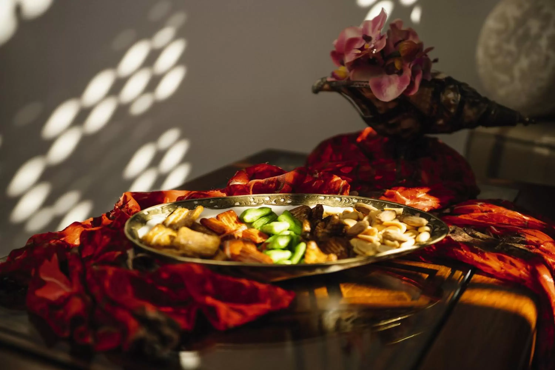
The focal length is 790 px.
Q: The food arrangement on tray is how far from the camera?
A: I'd say 85.5 cm.
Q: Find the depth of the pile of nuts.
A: Roughly 85.8 cm.
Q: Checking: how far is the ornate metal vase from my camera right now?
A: Close to 115.9 cm.
